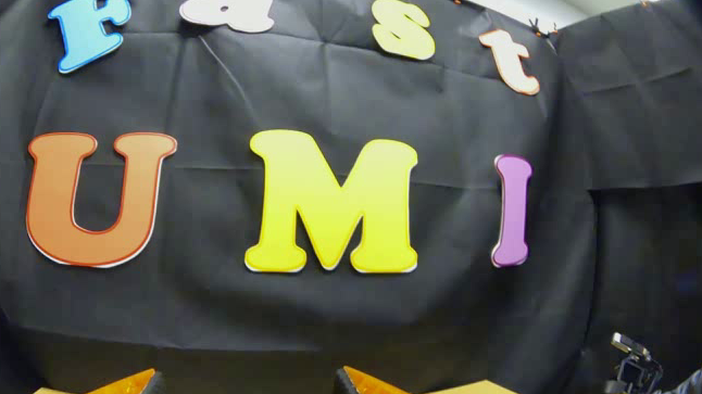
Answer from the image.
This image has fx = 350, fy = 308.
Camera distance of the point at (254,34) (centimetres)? Approx. 65.1 cm.
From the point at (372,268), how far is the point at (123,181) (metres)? Approx. 0.483 m.
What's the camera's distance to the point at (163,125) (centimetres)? Approx. 55.2 cm.
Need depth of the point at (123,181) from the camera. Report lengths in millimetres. Approx. 503 mm.
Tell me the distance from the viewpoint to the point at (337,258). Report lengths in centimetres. Approx. 60.8 cm.
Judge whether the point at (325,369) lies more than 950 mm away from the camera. No.
